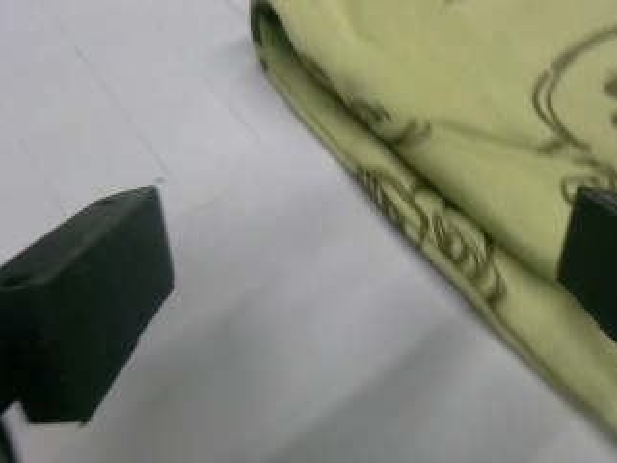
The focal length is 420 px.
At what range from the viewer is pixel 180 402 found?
103 mm

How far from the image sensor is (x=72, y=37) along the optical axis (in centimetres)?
16.0

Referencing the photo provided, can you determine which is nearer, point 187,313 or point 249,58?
point 187,313

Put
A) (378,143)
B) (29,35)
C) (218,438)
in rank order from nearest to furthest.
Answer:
(218,438) → (378,143) → (29,35)

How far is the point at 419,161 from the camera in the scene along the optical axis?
124 millimetres

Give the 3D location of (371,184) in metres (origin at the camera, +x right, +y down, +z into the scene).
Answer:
(0.020, -0.015, 0.129)

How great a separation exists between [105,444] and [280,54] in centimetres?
12.6

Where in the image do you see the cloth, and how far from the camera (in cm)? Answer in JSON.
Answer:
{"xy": [515, 95], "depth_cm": 12.7}

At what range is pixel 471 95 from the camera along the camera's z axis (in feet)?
0.417

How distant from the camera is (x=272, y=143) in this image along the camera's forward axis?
0.141 meters

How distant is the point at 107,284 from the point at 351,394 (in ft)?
0.210

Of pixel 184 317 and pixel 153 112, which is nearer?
pixel 184 317

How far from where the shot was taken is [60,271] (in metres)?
0.062

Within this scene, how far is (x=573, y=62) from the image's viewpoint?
13.4 centimetres

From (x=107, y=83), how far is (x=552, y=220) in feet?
0.496

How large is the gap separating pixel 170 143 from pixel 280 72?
0.045 m

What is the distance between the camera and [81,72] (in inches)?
5.98

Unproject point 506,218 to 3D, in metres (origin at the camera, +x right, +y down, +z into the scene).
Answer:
(0.057, -0.004, 0.115)
